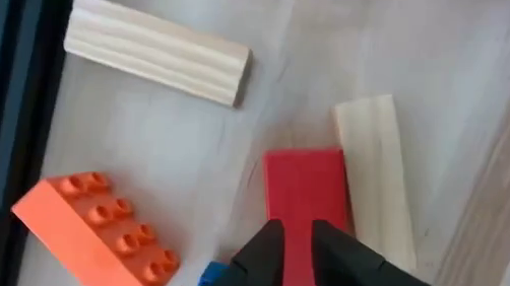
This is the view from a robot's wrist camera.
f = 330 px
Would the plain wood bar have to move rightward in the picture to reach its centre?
no

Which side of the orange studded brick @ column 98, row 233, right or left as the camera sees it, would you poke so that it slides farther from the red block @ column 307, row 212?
right

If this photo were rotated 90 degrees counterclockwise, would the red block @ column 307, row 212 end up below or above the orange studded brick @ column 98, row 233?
above

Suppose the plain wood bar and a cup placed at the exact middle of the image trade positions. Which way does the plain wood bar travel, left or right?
left

